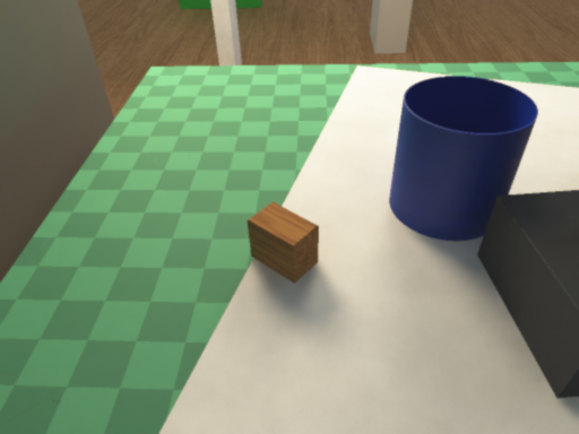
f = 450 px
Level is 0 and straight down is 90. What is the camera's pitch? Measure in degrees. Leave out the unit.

41

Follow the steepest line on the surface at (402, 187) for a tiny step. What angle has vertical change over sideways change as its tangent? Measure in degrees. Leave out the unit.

89

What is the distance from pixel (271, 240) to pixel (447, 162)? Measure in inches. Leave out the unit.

5.1

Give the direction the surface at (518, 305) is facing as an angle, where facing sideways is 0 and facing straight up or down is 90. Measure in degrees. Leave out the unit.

0

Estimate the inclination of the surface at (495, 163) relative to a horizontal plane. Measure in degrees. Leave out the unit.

90

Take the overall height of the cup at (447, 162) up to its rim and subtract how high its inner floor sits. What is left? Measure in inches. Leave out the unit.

3.6

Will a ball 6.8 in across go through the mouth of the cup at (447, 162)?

No.

